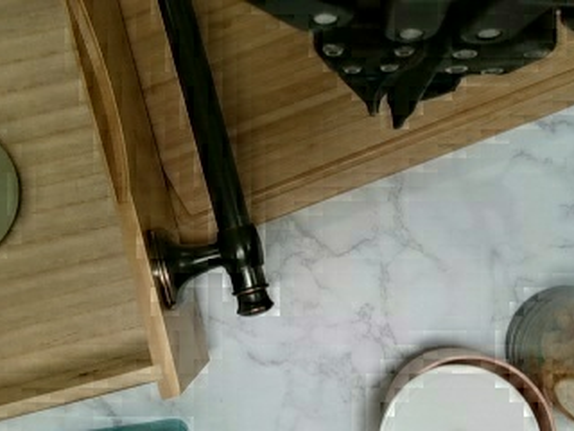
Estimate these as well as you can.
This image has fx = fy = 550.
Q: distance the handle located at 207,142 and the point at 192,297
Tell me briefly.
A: About 11.6 cm, straight-line.
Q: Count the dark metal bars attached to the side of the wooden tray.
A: Just one.
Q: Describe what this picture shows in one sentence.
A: A wooden tray with a dark metal bar mounted on its side sits on a white marble-patterned surface, next to a flat wooden board, a white round item with a copper-coloured rim, and part of a black gripper.
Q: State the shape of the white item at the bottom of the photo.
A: It is round.
